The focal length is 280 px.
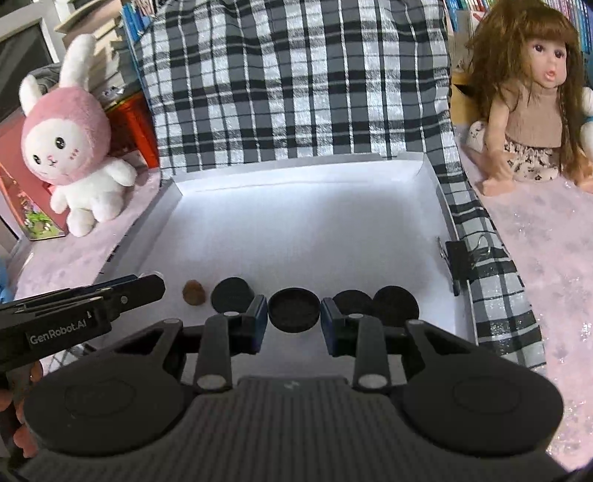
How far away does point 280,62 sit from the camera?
0.926 feet

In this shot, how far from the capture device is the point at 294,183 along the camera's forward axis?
0.987 ft

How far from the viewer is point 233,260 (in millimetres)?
246

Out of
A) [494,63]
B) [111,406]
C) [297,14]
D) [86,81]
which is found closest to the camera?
[111,406]

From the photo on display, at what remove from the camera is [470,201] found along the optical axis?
22.9cm

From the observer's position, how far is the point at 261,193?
30.3cm

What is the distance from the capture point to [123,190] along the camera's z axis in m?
0.39

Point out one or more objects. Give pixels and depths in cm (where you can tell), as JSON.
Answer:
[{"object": "black-and-white plaid cloth", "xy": [289, 85], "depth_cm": 29.4}, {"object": "doll", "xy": [534, 96]}, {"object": "binder clip", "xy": [458, 260], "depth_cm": 16.1}, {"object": "pink bunny plush", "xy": [70, 148], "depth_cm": 27.6}, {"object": "black round cap", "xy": [294, 310]}]

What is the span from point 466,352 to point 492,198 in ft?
0.80

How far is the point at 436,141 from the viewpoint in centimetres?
27.0

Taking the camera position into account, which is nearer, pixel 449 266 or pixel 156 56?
pixel 449 266

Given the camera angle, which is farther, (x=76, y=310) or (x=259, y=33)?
(x=259, y=33)

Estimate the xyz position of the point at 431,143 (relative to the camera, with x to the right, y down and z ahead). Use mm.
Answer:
(157, -105, 273)

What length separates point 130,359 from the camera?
0.190ft

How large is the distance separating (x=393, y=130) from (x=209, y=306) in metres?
0.27

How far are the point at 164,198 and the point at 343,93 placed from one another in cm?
24.9

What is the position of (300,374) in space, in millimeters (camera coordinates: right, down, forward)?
(5, 91, 166)

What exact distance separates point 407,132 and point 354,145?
0.214 ft
